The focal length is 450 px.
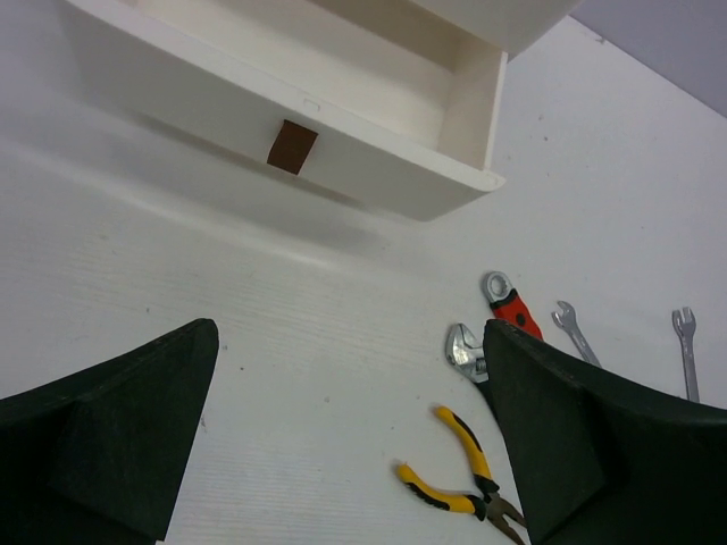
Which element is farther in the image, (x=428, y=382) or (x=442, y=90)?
(x=428, y=382)

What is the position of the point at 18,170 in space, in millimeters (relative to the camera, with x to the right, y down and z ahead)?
(-241, -74, 303)

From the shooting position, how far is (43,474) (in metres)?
0.070

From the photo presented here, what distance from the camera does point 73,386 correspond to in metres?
0.088

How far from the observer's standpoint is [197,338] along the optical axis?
0.132 metres

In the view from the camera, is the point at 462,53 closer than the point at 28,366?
No

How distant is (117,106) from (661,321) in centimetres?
63.1

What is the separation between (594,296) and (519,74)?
0.279 metres

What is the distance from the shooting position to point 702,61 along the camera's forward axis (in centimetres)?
62.4

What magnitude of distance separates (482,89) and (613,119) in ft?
1.258

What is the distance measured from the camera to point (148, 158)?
339 millimetres

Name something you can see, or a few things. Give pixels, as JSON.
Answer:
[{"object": "open drawer", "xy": [342, 102]}]

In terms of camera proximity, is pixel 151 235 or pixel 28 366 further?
pixel 151 235

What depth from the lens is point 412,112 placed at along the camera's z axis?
34.1cm

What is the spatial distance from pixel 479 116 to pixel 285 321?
212 mm

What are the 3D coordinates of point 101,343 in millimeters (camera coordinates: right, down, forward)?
(-183, 45, 304)

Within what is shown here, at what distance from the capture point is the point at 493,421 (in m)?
0.423

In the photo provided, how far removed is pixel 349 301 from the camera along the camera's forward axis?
15.15 inches
